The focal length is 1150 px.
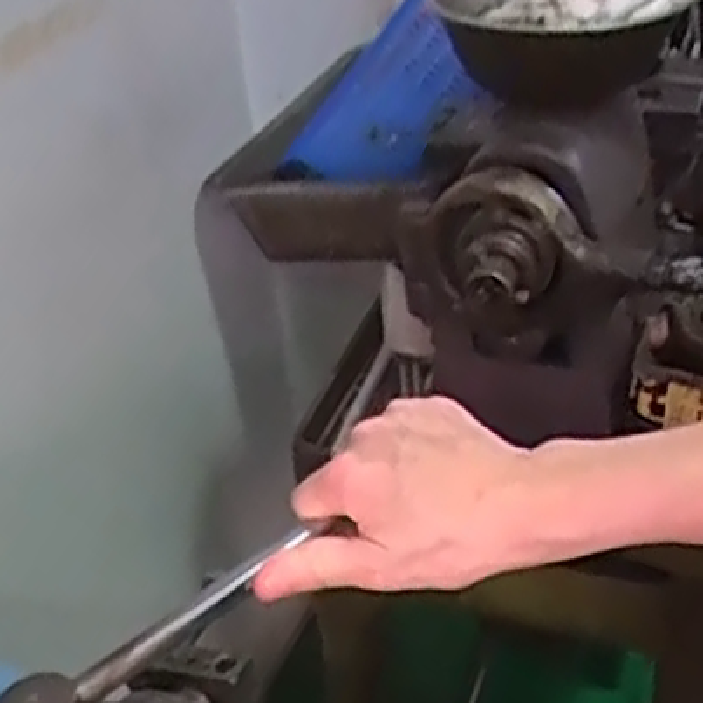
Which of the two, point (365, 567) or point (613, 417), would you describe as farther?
point (613, 417)

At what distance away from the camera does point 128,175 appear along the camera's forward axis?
1134mm

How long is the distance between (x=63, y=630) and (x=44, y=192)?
410 millimetres

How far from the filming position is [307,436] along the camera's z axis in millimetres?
954

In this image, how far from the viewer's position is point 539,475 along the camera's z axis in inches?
17.28

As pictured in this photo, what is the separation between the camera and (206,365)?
1.29 meters

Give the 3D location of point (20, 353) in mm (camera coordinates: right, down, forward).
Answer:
(-302, 2, 1057)

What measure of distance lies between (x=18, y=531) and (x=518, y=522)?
28.91 inches

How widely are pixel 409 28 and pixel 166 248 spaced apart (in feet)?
1.09

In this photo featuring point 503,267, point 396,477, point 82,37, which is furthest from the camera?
point 82,37

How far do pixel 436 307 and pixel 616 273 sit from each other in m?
0.14

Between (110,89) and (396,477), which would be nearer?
(396,477)

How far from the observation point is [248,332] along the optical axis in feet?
4.67

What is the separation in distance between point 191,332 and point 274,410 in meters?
0.29

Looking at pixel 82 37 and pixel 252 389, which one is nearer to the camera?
pixel 82 37

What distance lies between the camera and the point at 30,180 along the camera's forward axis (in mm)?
1051

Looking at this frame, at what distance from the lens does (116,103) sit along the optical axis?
3.673ft

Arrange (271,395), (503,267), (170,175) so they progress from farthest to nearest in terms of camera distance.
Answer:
1. (271,395)
2. (170,175)
3. (503,267)

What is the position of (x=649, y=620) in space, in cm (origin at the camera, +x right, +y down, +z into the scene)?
(24.3, 21.9, 91.9)

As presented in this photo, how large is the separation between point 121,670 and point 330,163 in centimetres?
89.8

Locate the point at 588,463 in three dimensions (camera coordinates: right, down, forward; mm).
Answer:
(89, 42, 427)

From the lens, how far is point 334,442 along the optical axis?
3.115 feet

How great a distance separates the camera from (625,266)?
2.378ft
